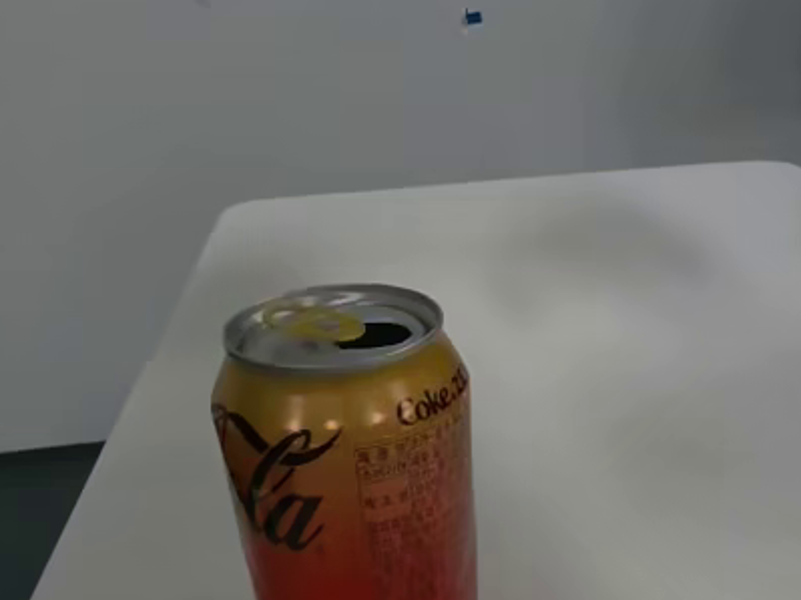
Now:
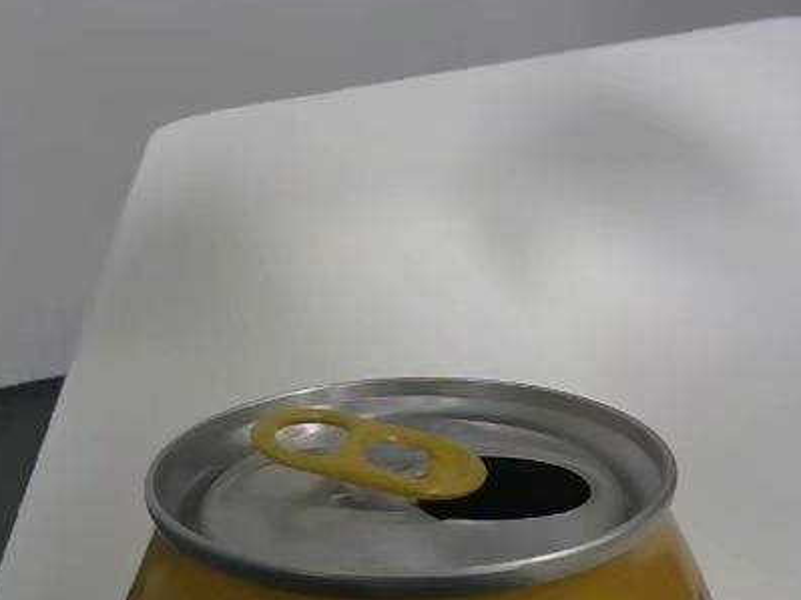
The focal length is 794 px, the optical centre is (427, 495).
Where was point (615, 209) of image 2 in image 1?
[616, 287]
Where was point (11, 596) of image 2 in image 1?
[97, 508]
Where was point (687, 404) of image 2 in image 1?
[664, 414]
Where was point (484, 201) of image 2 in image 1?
[507, 275]
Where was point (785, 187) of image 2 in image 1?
[760, 279]
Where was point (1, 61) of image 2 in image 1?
[88, 165]
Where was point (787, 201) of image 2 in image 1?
[760, 289]
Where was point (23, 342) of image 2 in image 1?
[63, 413]
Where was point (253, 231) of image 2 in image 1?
[310, 285]
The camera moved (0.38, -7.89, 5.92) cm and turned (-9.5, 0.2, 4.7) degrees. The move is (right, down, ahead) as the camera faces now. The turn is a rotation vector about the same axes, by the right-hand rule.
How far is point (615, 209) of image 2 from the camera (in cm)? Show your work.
Same point in image 1: (616, 287)
Lens distortion: small
With the camera's turn undone = (616, 287) rotated by (9.5, -0.2, -4.7) degrees = (600, 123)
Disparity in y = 123 - 209 = -86 px
Pixels from centre = 123 - 495 = -372 px
Depth = (focal length × move down - pixels from centre × move ahead) / disparity = (794 × (-7.89) - (-372) × 5.92) / (-86) = (-6264.66 - (-2202.24)) / (-86) = -4062.42 / (-86) = 47.2 cm
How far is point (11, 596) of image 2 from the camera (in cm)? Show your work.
Same point in image 1: (97, 508)
Lens distortion: small
With the camera's turn undone = (97, 508) rotated by (9.5, -0.2, -4.7) degrees = (88, 403)
Disparity in y = 403 - 596 = -193 px
Pixels from centre = 403 - 495 = -92 px
Depth = (focal length × move down - pixels from centre × move ahead) / disparity = (794 × (-7.89) - (-92) × 5.92) / (-193) = (-6264.66 - (-544.64)) / (-193) = -5720.02 / (-193) = 29.6 cm
